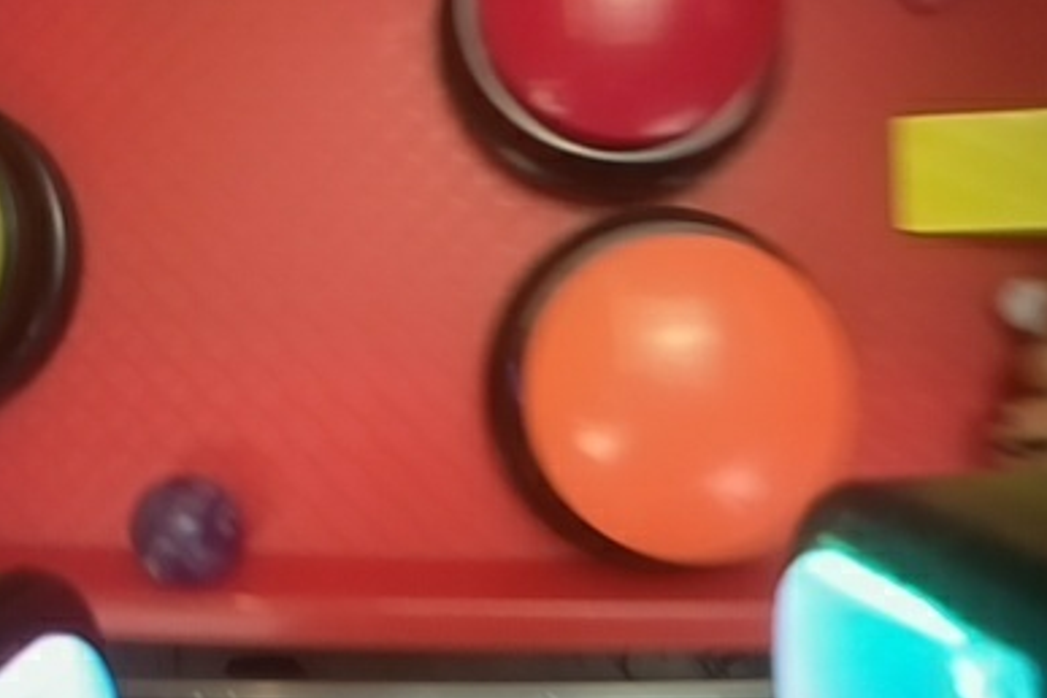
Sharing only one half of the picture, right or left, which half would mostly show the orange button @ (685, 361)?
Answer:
right
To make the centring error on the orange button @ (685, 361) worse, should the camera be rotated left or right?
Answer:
left
